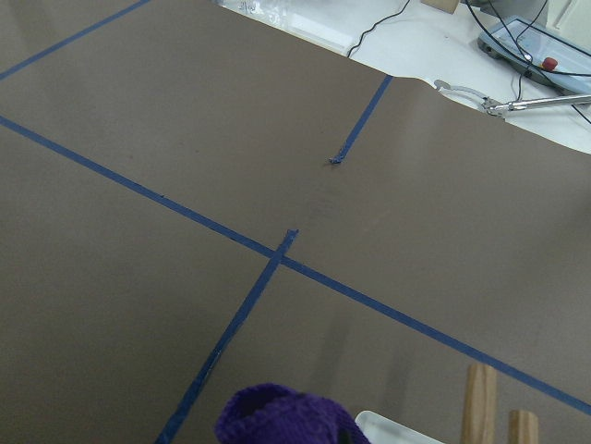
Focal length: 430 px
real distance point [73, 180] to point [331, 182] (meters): 0.271
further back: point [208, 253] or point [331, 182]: point [331, 182]
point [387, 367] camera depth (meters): 0.365
